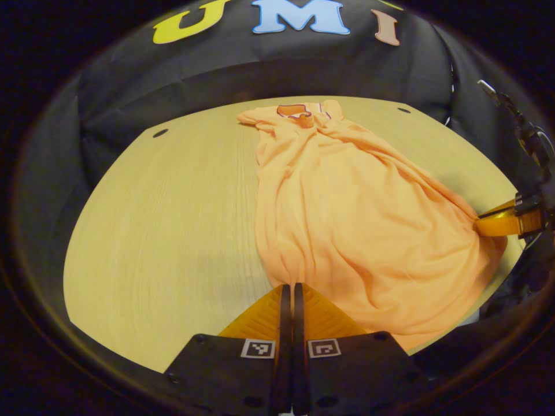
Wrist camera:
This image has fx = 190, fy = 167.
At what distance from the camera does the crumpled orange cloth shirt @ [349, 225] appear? 18 cm
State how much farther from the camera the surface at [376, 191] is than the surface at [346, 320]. 12 cm
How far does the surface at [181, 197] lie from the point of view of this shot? 25 cm
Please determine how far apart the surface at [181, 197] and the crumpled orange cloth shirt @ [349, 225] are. 23 cm
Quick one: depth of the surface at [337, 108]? 38 cm
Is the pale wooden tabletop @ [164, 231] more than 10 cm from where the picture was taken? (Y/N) Y
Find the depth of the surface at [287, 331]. 8 cm
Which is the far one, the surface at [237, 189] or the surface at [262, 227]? the surface at [237, 189]
